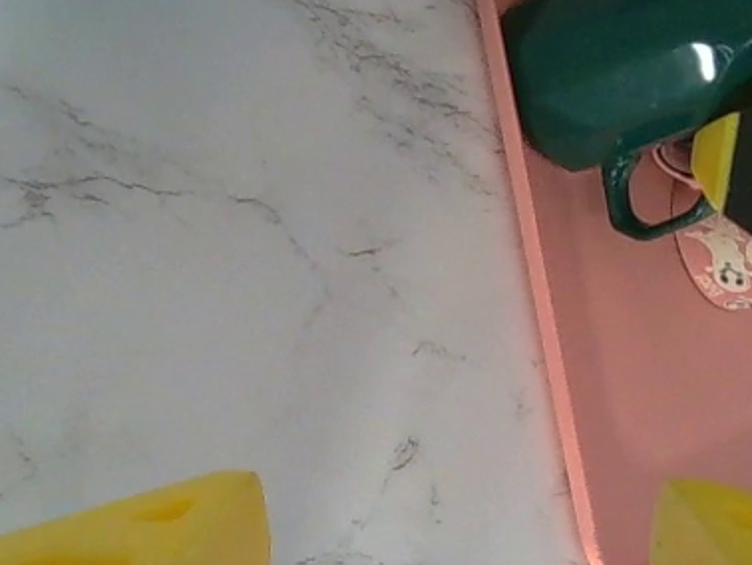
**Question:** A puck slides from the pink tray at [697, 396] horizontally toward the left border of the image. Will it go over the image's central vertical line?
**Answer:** yes

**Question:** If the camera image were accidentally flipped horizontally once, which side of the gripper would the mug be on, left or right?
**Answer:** left

